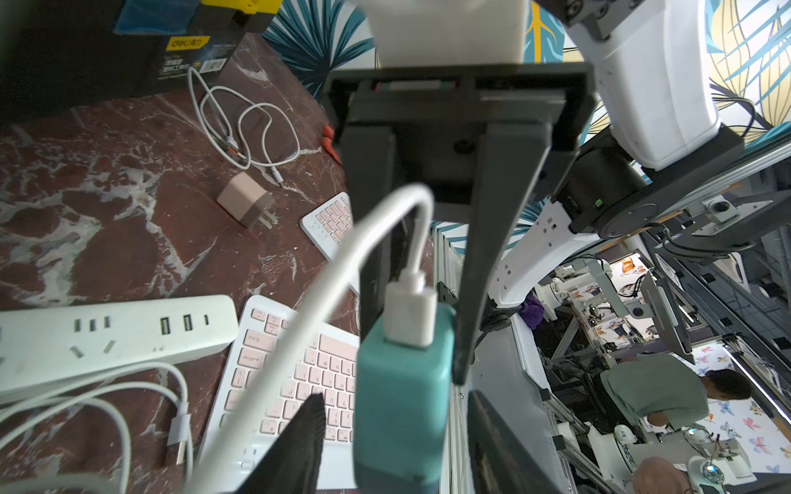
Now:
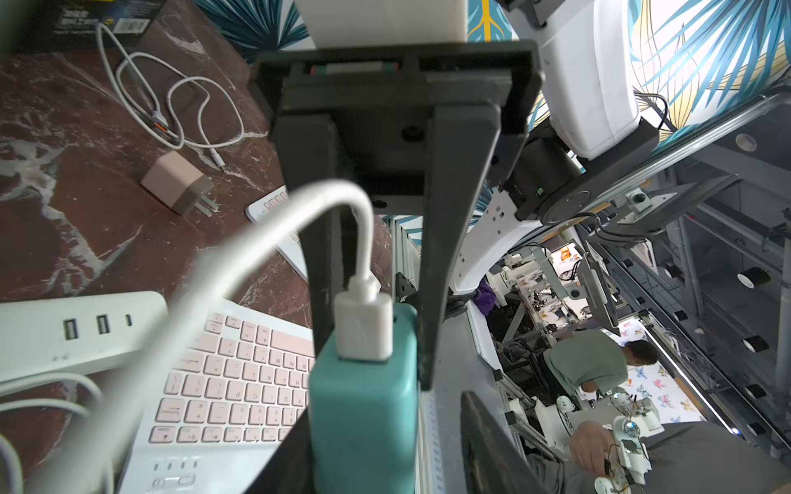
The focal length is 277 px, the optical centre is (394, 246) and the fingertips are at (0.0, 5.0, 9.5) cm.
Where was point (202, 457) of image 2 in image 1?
[260, 446]
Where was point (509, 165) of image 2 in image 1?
[556, 180]
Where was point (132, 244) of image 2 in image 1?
[209, 254]
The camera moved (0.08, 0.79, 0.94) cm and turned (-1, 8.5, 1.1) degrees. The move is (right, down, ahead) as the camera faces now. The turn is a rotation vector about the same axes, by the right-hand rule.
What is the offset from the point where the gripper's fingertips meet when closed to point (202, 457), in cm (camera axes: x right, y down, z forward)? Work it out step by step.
Same point in image 1: (260, 446)
Lens distortion: small, but non-square pixels can throw off triangulation
Estimated depth ≈ 20.4 cm
Right of the camera ≈ -14.1 cm
Down from the camera ≈ 14.7 cm
From the fingertips = (right, down, depth) − fingertips = (-14.1, 14.7, 20.4) − (0.0, 5.0, 9.5) = (-14.1, 9.7, 10.9) cm
Between the fingers? no
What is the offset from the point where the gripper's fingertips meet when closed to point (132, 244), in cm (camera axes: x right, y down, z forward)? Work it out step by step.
Same point in image 1: (209, 254)
Lens distortion: small
Corrected for the turn = (209, 254) rotated by (1, -8.5, -1.1) degrees = (143, 254)
Disparity in x = 143 − 132 = 11 px
Pixels from centre = 143 − 394 = -251 px
Depth = (focal length × move right − pixels from centre × move ahead) ÷ disparity = (277 × 0.08 − (-251) × 0.94) ÷ 11 = (22.16 − (-235.94)) ÷ 11 = 258.1 ÷ 11 = 23.5 cm
Right of the camera = (x − centre x) × depth ÷ focal length = (132 − 394) × 23.5 ÷ 277 = -22.2 cm
Down from the camera = (y − centre y) × depth ÷ focal length = (244 − 246) × 23.5 ÷ 277 = -0.2 cm
From the fingertips = (right, down, depth) − fingertips = (-22.2, -0.2, 23.5) − (0.0, 5.0, 9.5) = (-22.2, -5.2, 14.0) cm
Between the fingers? no
